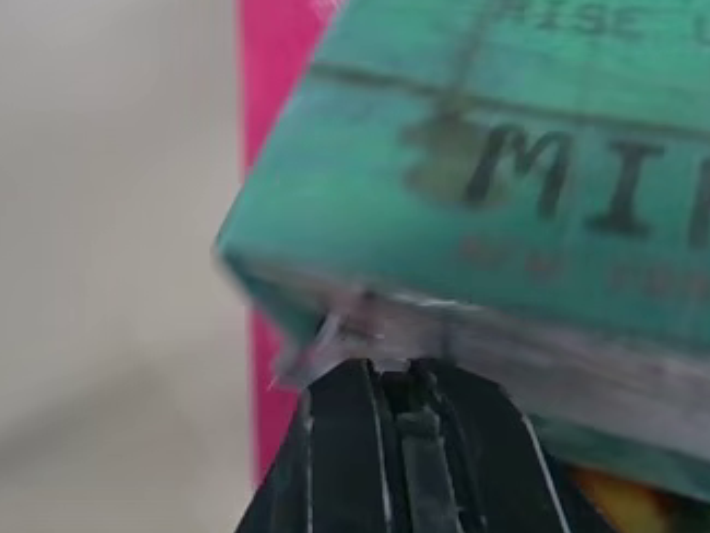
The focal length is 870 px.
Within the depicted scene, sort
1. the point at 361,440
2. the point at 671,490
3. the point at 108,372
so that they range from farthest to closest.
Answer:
the point at 108,372
the point at 671,490
the point at 361,440

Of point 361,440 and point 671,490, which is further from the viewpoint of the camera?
point 671,490

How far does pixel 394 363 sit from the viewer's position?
3.88 inches

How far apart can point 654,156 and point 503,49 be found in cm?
2.4

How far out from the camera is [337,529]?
0.063 meters

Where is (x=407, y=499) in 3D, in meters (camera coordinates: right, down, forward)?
(0.004, 0.018, 0.068)

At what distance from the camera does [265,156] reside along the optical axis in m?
0.101

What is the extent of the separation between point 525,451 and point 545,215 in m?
0.028

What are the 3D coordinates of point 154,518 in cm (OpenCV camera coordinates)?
(-3.0, 3.7, 12.5)

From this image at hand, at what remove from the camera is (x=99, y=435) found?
5.20 inches

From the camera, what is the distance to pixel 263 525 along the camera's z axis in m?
0.069

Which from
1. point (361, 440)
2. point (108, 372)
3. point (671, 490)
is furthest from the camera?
point (108, 372)

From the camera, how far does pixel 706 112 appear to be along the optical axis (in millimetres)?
100

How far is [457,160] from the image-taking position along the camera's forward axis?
9.8 centimetres

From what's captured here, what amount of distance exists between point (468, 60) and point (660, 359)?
45mm

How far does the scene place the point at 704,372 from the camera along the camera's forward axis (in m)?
0.083

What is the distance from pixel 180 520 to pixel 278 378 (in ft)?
0.103

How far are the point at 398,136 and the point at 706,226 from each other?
0.034 m

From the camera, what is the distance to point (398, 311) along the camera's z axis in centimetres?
9.1

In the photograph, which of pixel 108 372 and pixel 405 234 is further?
pixel 108 372

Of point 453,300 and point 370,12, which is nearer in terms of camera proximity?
point 453,300

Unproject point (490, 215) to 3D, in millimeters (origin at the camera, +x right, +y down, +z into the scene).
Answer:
(14, -5, 93)
